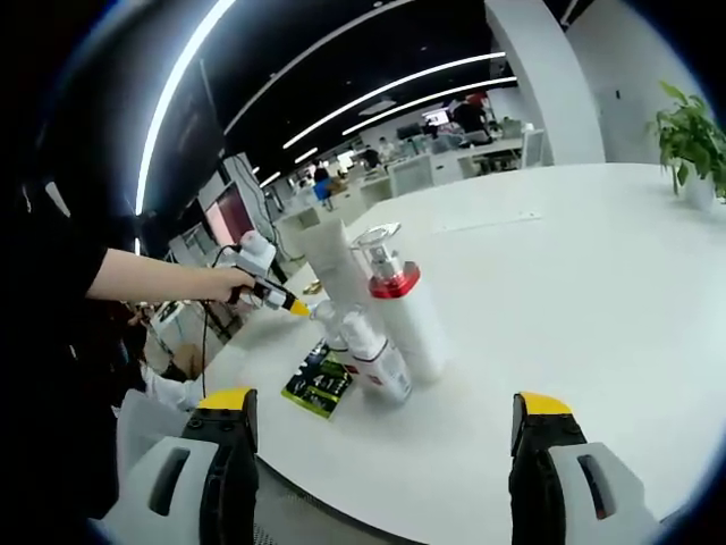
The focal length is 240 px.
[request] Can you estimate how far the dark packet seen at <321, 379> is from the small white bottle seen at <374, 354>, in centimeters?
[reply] Around 15.2 cm.
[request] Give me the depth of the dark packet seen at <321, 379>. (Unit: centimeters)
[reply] Around 30.4 cm.
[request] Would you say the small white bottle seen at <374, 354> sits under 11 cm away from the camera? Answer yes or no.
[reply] No.
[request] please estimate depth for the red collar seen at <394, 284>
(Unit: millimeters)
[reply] Around 186 mm.
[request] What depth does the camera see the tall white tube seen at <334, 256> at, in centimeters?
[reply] Around 21.0 cm.
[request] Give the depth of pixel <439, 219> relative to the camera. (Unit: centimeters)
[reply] Around 66.4 cm.
